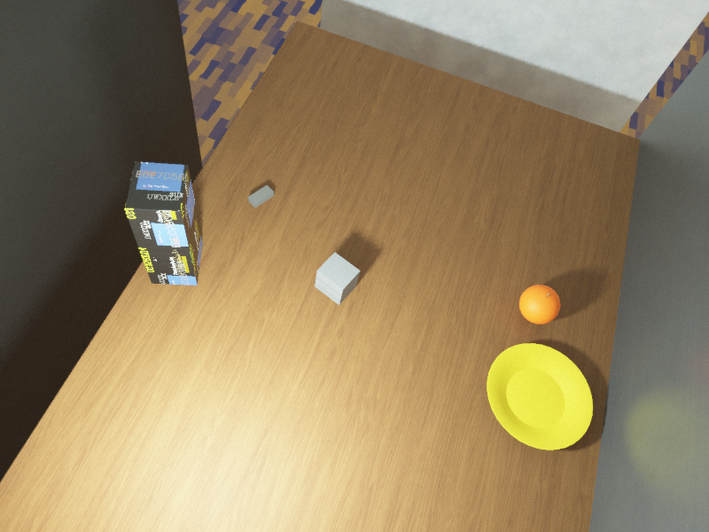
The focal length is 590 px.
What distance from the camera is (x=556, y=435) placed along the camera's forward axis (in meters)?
0.874

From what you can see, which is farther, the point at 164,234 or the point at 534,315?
the point at 534,315

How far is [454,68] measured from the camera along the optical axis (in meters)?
1.471

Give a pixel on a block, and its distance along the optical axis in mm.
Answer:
[261, 196], 1018 mm

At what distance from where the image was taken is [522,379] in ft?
3.018

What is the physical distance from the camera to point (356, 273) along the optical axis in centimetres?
91.9

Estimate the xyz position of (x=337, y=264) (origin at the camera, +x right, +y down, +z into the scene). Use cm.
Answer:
(-2.7, -0.2, 92.2)

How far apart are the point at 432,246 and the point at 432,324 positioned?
148 millimetres

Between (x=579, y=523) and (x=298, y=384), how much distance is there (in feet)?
1.444

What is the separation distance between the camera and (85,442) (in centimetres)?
80.0

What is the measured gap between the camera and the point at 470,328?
37.69 inches

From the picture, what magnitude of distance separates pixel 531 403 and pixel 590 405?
3.46 inches

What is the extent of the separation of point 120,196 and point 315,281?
72.2 centimetres

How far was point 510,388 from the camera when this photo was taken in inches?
35.83

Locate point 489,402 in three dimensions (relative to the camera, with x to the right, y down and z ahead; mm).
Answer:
(200, 201, 878)

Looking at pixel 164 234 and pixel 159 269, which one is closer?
pixel 164 234

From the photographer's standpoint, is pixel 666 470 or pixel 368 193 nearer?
pixel 666 470

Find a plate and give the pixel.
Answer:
(540, 396)

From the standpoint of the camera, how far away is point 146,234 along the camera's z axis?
0.804 m

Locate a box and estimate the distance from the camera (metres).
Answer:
(165, 222), 0.778 metres
